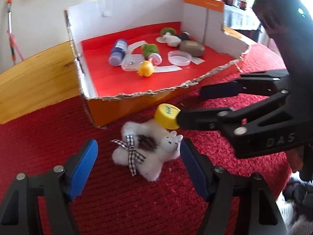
**Jaw opening for the yellow cap at <166, 116> (centimetres)? No need to be exact. Just the number.**
2

**What's farther from the viewpoint: the cardboard box at <90, 71> or the yellow cap at <166, 116>?**
cardboard box

**Camera distance of the red mat at <44, 139> (centimetres)? No need to be exact. Just the number.**
14

**The white fluffy toy at <149, 151> is how far from the camera (centimetres)? No need to be exact. Just the number.**
13

